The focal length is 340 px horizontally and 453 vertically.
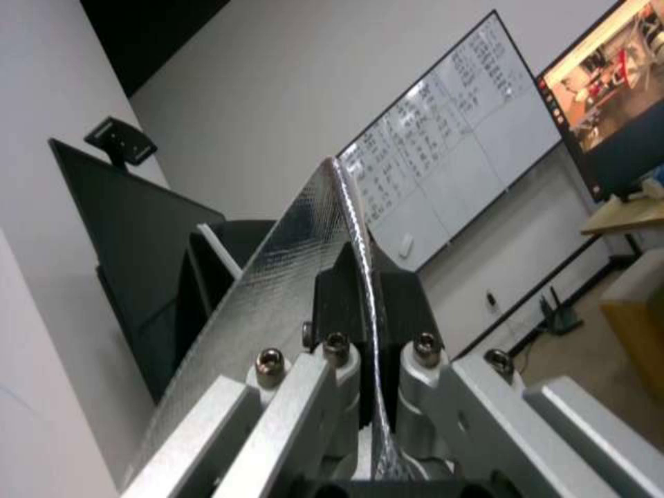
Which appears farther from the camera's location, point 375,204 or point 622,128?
point 375,204

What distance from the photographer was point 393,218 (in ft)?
8.078

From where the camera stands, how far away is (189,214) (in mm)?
1283

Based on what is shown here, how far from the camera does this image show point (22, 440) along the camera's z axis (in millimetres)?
768

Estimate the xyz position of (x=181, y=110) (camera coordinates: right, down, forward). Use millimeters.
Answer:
(-1353, -944, 2983)

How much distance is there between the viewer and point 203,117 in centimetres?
295.7

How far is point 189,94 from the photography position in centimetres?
297.9

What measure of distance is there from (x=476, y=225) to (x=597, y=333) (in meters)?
0.961

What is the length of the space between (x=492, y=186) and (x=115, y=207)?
90.99 inches

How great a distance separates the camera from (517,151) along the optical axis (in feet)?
7.861

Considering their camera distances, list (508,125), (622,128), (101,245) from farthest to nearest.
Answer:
(508,125) → (622,128) → (101,245)

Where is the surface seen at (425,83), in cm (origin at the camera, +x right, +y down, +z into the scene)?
(66.4, -91.9, 244.5)

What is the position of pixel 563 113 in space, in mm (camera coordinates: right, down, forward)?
(706, -320, 1028)

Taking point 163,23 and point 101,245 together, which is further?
point 163,23

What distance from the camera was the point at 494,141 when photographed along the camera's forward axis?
7.894 feet

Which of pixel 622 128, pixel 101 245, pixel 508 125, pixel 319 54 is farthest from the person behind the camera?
pixel 319 54

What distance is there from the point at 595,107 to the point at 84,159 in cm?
139.7

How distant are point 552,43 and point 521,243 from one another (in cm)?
113.5

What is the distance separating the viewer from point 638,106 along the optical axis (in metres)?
0.919

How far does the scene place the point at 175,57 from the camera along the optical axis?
3.001m

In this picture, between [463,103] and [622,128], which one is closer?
[622,128]

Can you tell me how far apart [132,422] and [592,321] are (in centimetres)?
270.9

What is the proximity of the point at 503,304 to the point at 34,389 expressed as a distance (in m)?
2.827
